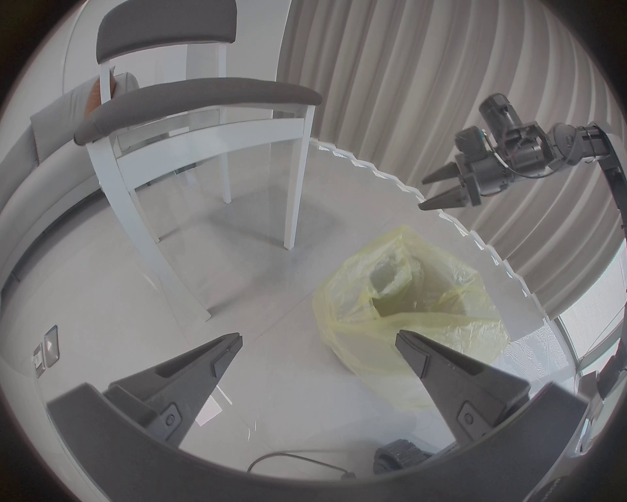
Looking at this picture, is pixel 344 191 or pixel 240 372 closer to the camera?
pixel 240 372

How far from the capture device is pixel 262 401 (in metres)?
0.282

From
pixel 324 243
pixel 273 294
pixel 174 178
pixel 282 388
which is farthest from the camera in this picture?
pixel 174 178

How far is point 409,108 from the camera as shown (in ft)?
2.778

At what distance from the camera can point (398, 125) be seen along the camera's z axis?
957 mm

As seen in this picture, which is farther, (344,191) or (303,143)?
(344,191)

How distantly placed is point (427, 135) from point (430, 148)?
3.76 inches

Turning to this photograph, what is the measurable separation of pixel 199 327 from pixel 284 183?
2.507 ft

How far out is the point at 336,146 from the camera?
140.1 centimetres

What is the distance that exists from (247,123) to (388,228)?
741mm

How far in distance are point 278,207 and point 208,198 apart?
33.2 cm

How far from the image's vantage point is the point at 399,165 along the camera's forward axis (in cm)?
116.8

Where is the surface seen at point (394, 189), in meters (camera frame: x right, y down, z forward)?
(0.589, -0.446, 1.119)

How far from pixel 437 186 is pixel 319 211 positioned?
0.953 m

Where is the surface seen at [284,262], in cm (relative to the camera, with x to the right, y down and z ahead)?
(-9.1, 3.8, 53.6)

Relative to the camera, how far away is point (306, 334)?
0.404 meters

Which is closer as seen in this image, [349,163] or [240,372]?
[240,372]

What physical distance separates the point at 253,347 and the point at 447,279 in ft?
1.417

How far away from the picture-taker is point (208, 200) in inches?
26.24

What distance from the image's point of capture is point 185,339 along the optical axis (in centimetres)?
32.6

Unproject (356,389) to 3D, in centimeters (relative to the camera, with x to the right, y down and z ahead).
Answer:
(10.3, 33.1, 33.0)

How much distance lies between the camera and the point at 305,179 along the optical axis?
0.937 meters

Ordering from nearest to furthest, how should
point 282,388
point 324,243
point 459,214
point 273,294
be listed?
point 282,388
point 273,294
point 324,243
point 459,214
